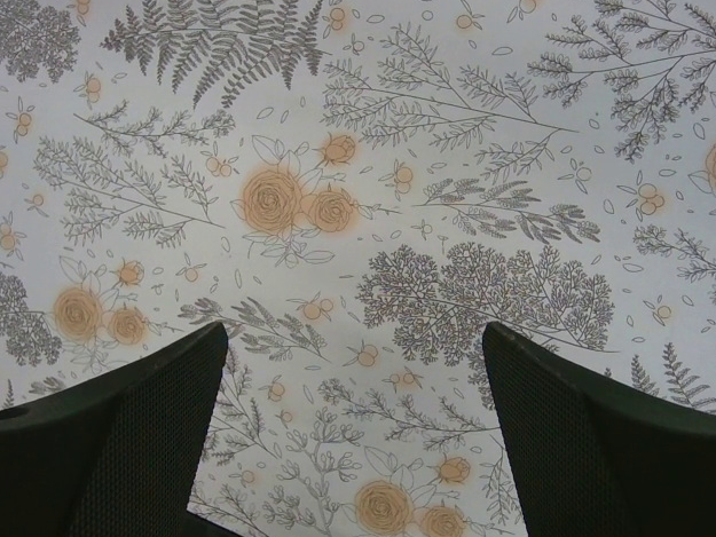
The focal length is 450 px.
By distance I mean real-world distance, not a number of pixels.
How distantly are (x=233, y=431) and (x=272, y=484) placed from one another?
0.05 m

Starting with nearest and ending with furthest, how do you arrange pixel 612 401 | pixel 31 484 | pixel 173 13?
pixel 31 484, pixel 612 401, pixel 173 13

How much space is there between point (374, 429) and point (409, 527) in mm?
71

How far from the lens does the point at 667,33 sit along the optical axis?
0.25 m

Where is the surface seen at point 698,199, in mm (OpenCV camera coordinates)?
(195, -39, 256)

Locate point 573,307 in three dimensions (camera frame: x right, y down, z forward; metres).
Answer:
(0.131, 0.024, 0.272)

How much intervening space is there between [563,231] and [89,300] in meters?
0.33

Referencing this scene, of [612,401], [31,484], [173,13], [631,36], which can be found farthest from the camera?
[173,13]

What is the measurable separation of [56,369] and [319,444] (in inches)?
8.19

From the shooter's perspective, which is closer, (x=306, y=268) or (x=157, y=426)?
(x=157, y=426)

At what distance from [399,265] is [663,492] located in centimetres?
23.0

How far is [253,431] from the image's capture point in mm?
313

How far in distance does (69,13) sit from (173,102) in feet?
0.33

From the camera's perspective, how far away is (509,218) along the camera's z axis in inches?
10.80

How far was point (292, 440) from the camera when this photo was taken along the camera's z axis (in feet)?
1.01

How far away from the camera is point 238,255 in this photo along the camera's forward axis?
1.001ft

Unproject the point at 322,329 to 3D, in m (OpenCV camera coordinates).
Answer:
(-0.024, 0.040, 0.299)

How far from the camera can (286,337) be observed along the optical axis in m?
0.30

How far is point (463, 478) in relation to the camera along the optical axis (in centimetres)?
29.1

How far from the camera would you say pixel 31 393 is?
13.42 inches

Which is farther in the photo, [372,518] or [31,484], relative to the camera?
[372,518]

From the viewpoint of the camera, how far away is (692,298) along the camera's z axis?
26.0 cm

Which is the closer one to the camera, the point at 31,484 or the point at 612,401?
the point at 31,484
